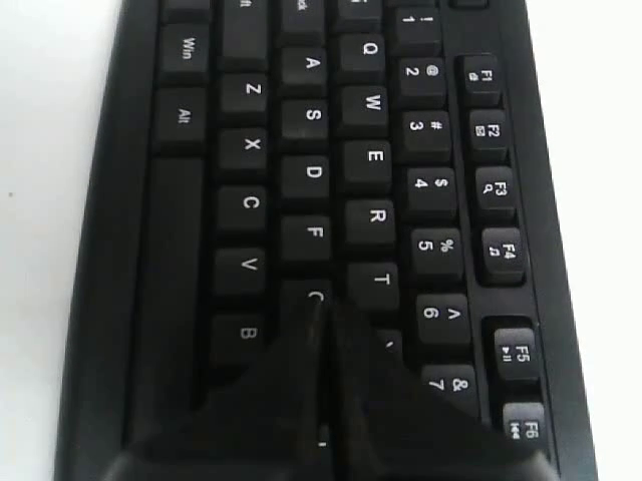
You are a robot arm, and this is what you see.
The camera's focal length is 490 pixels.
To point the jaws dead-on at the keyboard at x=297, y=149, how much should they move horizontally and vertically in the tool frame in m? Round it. 0.01 to the left and 0.04 up
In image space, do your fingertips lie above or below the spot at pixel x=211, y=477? above
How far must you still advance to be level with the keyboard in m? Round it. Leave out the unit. 0.05
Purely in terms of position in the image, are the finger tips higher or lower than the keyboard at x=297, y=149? lower
